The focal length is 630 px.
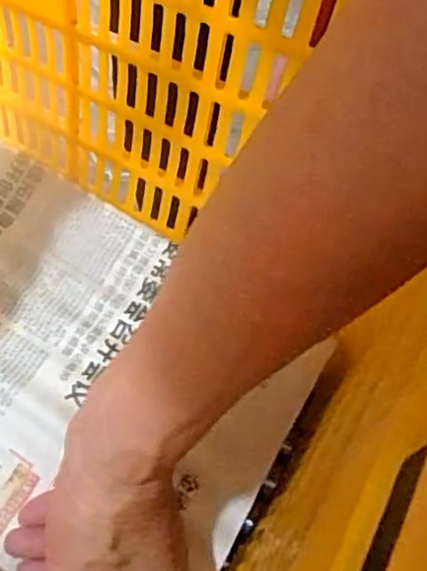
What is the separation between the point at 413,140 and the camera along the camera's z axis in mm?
171

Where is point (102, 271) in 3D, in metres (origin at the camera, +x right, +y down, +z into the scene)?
(-0.077, -0.010, 0.427)

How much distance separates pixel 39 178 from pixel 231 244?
10.75 inches

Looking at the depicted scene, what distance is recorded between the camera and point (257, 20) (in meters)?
0.295

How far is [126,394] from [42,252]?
8.11 inches

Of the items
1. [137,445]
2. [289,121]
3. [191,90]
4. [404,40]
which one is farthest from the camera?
[191,90]

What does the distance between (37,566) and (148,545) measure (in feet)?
0.301

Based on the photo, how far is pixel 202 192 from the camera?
40.5cm

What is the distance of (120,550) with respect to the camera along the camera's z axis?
269 mm

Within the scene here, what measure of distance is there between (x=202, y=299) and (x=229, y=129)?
0.159 meters

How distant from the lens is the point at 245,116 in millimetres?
342

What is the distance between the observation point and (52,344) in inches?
15.93

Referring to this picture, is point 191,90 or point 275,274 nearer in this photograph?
point 275,274

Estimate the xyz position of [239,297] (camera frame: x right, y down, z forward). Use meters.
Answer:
(0.008, 0.003, 0.216)

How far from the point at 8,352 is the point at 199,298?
21.4 cm

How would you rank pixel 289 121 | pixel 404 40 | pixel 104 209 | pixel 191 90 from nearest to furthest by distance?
1. pixel 404 40
2. pixel 289 121
3. pixel 191 90
4. pixel 104 209

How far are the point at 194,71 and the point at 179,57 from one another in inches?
0.44

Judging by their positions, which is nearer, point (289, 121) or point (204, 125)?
point (289, 121)

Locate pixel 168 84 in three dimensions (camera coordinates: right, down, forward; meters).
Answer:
(-0.026, -0.115, 0.351)

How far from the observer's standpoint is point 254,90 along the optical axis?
1.067ft

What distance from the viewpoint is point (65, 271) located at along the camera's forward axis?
0.426 m

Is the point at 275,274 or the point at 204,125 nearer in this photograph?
the point at 275,274

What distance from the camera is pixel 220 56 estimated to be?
320 mm
